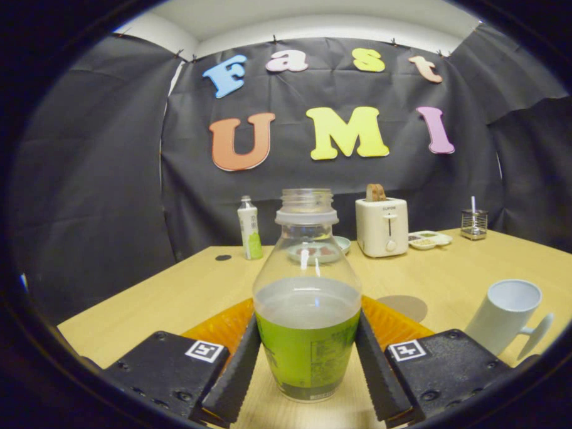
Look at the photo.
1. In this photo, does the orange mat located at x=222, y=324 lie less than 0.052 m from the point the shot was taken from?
no
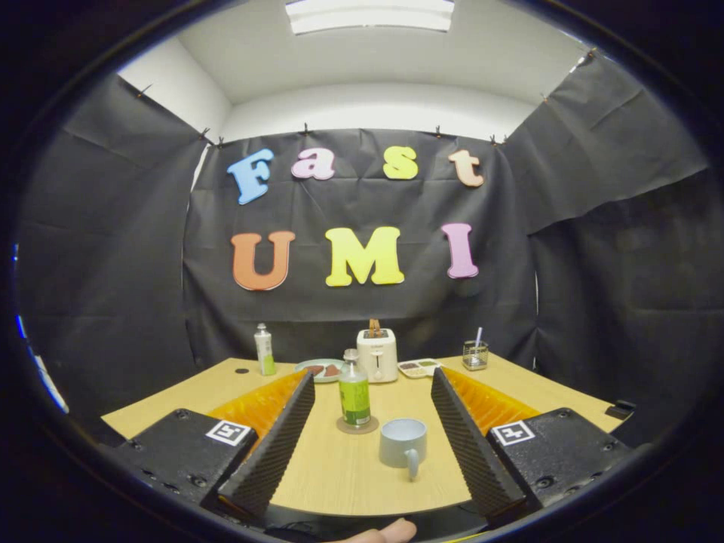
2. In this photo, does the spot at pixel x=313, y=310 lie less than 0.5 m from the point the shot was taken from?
no
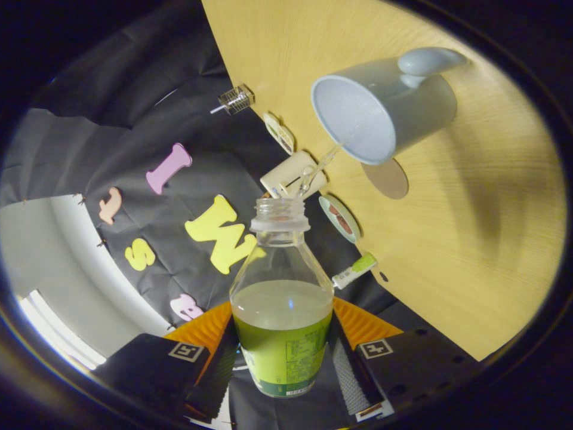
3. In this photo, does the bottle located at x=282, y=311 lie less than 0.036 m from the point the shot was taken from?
no
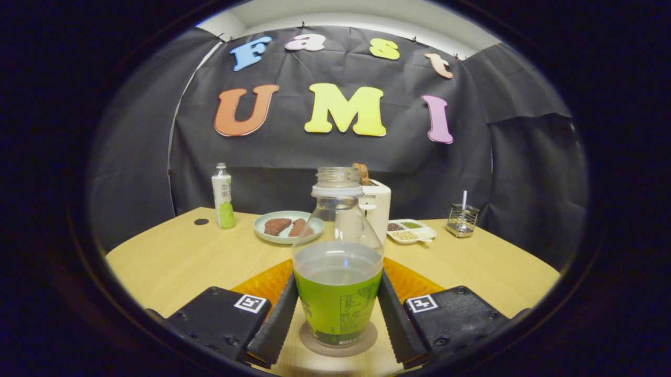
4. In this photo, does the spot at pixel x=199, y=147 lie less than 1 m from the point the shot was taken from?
yes
